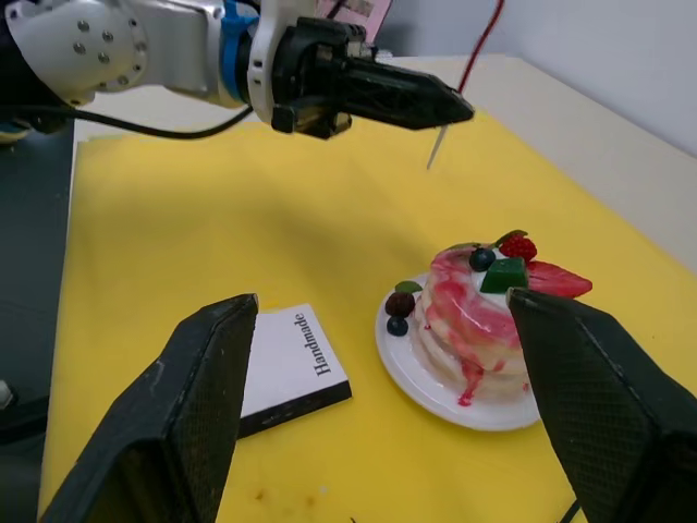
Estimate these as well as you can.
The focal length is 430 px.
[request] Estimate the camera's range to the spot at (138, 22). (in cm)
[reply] 24.2
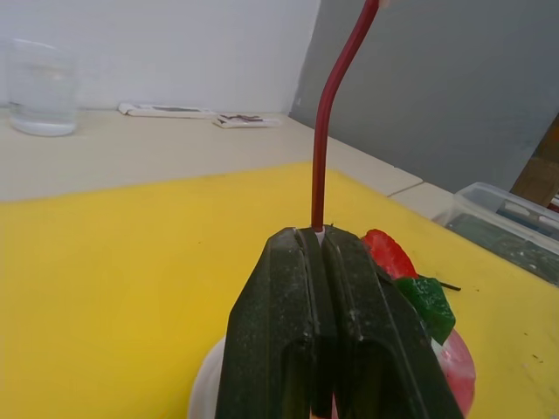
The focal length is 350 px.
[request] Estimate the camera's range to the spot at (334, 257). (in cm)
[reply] 7.2
